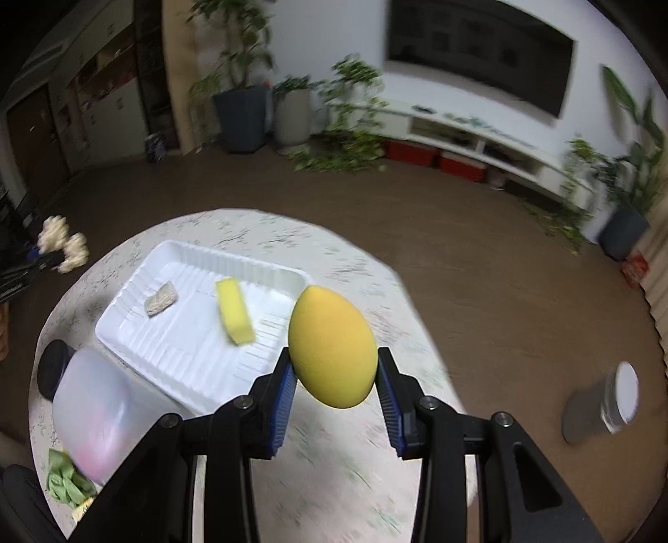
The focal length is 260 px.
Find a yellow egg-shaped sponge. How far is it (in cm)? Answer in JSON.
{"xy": [330, 338], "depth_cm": 8.9}
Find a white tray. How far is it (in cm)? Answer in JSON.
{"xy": [182, 349], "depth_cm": 26.2}
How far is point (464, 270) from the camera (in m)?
0.999
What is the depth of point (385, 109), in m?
1.241
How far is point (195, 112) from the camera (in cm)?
158.7
